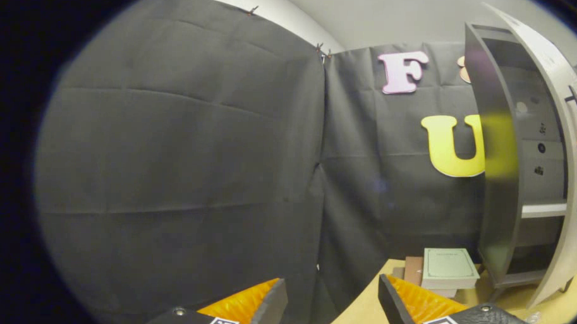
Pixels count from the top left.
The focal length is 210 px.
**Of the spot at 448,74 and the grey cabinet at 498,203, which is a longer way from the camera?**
It's the spot at 448,74.

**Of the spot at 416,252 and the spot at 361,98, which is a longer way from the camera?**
It's the spot at 361,98.

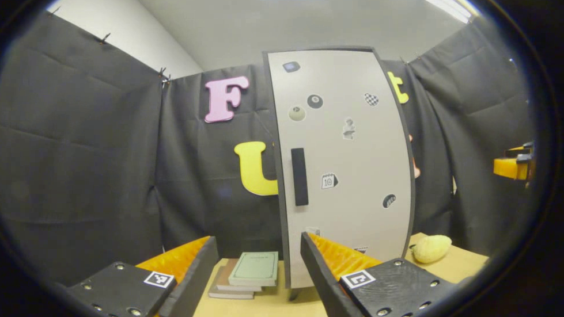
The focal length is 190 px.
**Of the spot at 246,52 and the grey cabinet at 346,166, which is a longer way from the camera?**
It's the spot at 246,52.

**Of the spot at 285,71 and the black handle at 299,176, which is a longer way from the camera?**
It's the spot at 285,71.

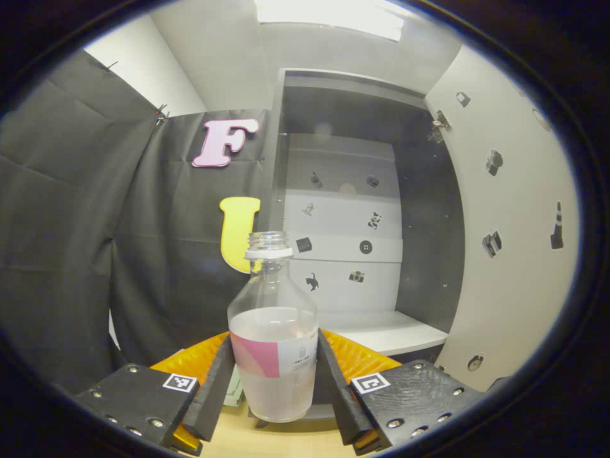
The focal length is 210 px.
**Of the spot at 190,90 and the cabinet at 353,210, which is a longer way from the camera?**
It's the spot at 190,90.

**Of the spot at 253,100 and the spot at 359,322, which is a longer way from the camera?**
It's the spot at 253,100.

